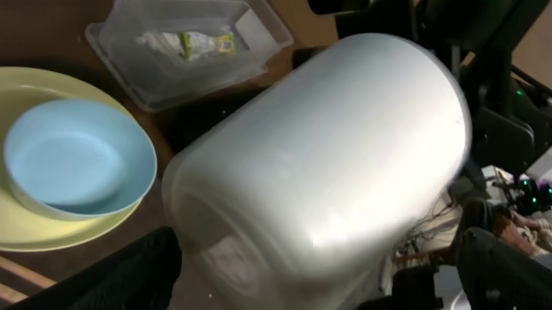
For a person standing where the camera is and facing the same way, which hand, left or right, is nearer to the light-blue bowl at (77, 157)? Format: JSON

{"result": "left"}

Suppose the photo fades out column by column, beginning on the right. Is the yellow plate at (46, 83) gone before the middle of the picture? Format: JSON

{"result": "no"}

